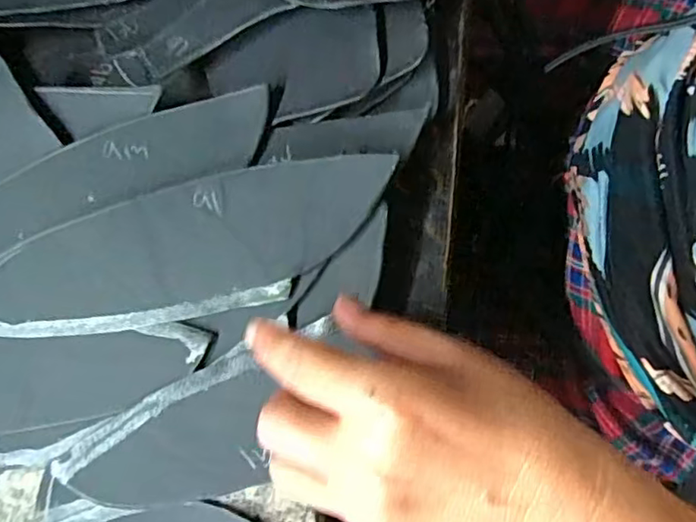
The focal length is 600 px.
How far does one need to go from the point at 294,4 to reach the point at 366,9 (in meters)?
0.039

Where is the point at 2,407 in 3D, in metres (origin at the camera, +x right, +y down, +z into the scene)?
(-0.170, 0.072, 0.337)

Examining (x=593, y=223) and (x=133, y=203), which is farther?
(x=593, y=223)

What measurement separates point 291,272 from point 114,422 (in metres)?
0.116

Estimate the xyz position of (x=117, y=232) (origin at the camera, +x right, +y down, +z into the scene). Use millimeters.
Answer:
(-115, -16, 326)

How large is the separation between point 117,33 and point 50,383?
0.637 feet

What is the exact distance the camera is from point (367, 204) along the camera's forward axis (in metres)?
0.310

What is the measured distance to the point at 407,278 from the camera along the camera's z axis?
0.335 m

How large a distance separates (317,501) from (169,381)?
120 millimetres

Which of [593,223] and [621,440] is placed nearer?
[593,223]

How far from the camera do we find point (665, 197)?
0.316m

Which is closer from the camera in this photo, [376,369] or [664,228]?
[376,369]

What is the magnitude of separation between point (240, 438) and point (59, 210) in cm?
15.1

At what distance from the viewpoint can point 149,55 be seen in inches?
13.56

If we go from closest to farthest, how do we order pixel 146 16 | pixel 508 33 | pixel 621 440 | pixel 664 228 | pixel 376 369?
pixel 376 369 → pixel 664 228 → pixel 146 16 → pixel 621 440 → pixel 508 33

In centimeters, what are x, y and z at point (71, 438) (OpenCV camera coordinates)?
(-13.5, 8.8, 33.2)

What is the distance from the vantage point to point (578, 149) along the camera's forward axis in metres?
0.398

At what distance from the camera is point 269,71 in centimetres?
33.3

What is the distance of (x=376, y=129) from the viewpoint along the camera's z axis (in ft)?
1.058

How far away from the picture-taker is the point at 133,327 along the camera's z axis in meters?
0.326

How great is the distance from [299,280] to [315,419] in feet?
0.324

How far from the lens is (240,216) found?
32.0cm

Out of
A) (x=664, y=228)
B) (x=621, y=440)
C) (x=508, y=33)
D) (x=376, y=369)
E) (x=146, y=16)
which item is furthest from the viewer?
(x=508, y=33)
